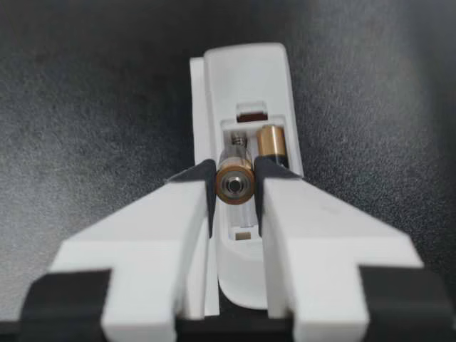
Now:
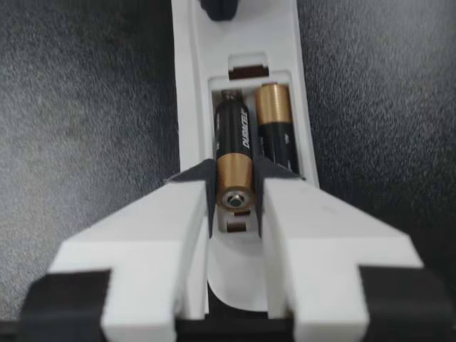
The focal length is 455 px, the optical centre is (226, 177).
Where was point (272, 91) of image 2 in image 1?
[270, 131]
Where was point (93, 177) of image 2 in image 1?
[125, 202]
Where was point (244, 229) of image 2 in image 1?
[249, 238]
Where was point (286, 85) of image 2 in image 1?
[282, 127]
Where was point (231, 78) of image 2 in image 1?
[238, 121]
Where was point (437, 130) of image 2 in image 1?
[405, 164]
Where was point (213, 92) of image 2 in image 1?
[224, 132]
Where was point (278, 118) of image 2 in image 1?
[276, 151]
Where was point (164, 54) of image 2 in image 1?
[184, 106]
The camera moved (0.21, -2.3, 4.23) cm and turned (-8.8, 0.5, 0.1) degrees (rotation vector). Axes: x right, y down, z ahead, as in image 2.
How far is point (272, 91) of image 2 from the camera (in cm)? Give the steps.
In image 1: (270, 131)
Lens distortion: small
Corrected for the turn = (270, 131) rotated by (8.8, -0.5, -0.1) degrees = (267, 59)
Shift in y = 59 − 91 = -32 px
Pixels from centre = 59 − 177 = -118 px
Depth = (focal length × move down − pixels from centre × move ahead) / shift = (455 × (-2.3) − (-118) × 4.23) / (-32) = (-1046.5 − (-499.14)) / (-32) = -547.36 / (-32) = 17.1 cm
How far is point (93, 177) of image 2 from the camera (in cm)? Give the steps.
In image 1: (125, 202)
Lens distortion: small
Corrected for the turn = (125, 202) rotated by (8.8, -0.5, -0.1) degrees = (120, 132)
Shift in y = 132 − 177 = -45 px
Pixels from centre = 132 − 177 = -45 px
Depth = (focal length × move down − pixels from centre × move ahead) / shift = (455 × (-2.3) − (-45) × 4.23) / (-45) = (-1046.5 − (-190.35)) / (-45) = -856.15 / (-45) = 19.0 cm
